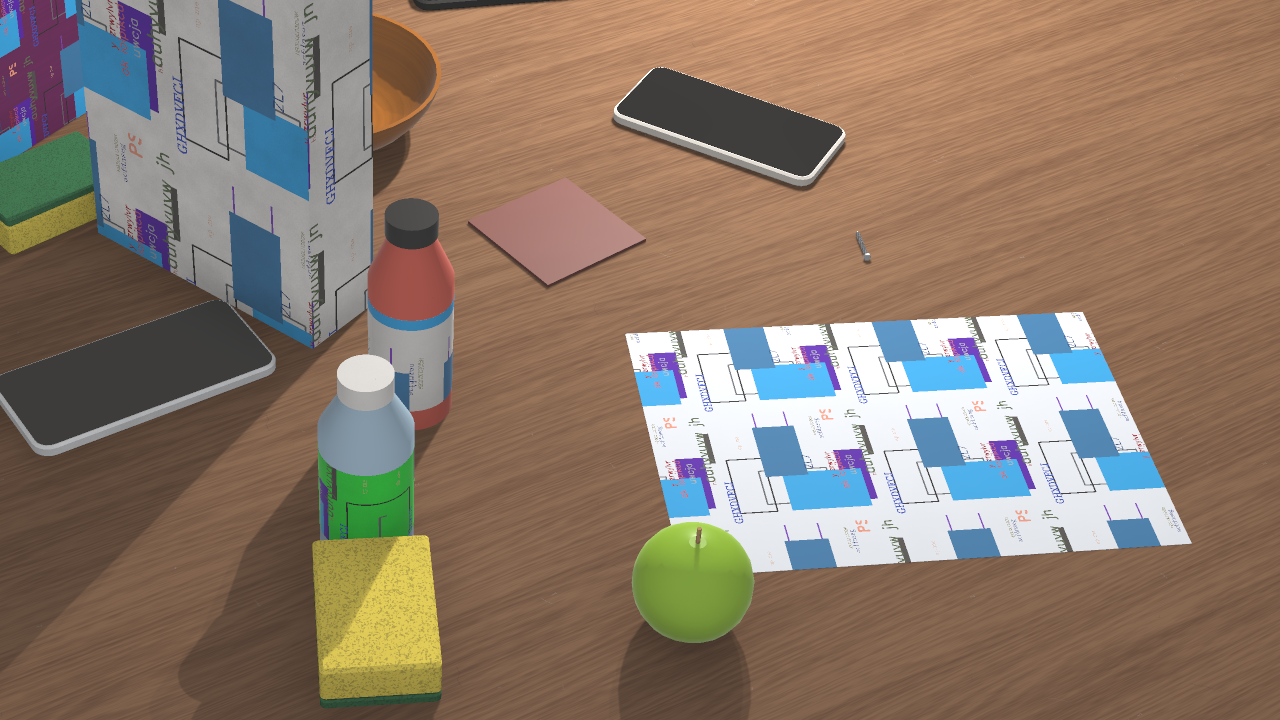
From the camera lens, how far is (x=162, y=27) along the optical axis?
134.2 cm

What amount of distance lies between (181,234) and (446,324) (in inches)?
8.18

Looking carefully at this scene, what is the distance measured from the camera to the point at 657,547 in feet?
4.047

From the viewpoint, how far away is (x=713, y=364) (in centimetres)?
143.4

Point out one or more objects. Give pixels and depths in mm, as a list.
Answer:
- phone [133,377]: 1375 mm
- sponge [376,622]: 1213 mm

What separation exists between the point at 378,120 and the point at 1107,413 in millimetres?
532

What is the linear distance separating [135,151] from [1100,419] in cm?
60.7

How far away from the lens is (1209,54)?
1.747 meters

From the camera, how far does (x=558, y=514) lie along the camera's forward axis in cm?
132.5

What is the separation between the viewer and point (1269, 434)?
55.96 inches

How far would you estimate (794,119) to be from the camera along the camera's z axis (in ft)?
5.342

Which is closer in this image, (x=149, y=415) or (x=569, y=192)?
(x=149, y=415)

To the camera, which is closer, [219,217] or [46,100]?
[219,217]

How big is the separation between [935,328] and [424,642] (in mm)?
435

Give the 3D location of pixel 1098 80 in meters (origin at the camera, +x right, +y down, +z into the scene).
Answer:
(0.335, -0.204, 1.709)

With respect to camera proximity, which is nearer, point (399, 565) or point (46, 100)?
point (399, 565)

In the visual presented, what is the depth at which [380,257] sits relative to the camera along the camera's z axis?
131.0 centimetres

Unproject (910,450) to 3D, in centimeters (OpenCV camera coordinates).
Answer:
(16.0, 5.4, 138.7)
